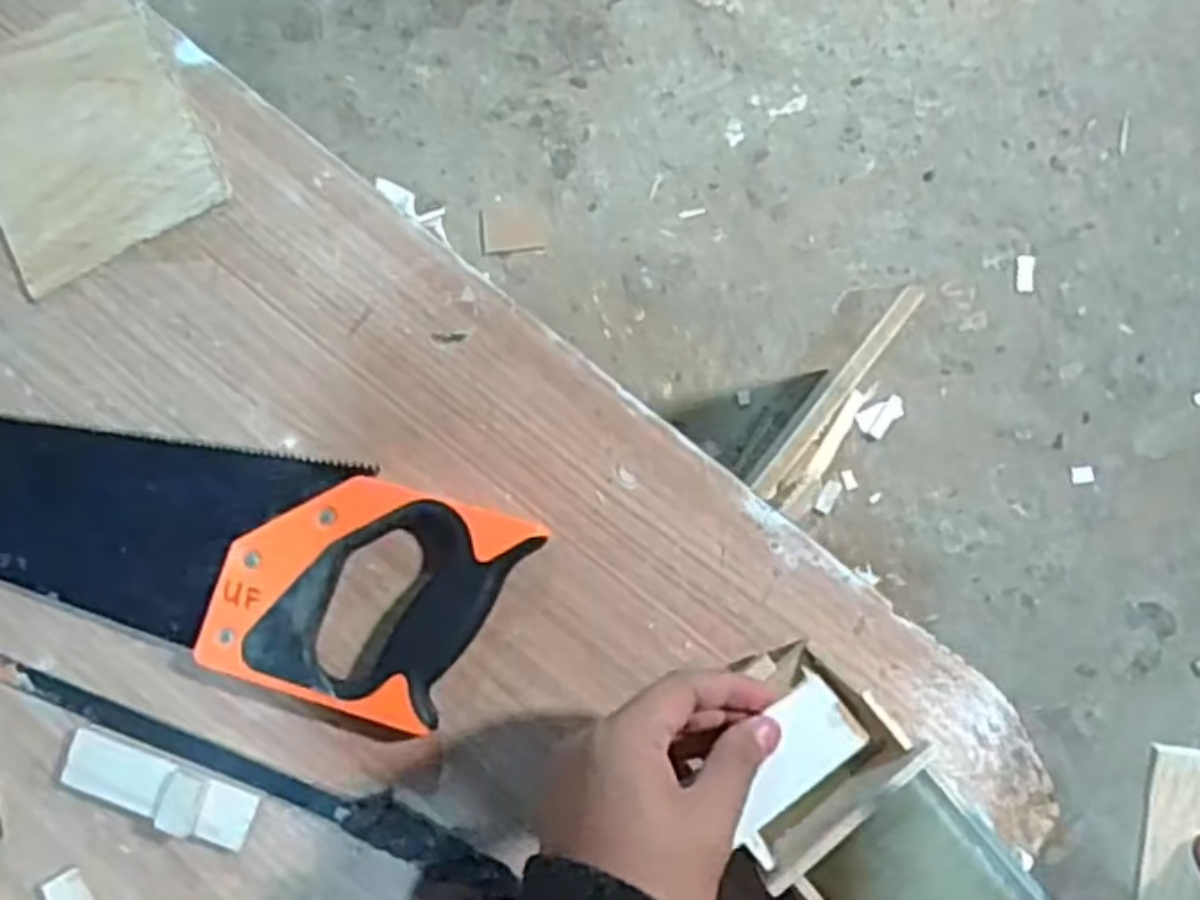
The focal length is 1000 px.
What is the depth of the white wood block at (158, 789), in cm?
48.9
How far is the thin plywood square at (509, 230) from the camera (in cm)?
131.5
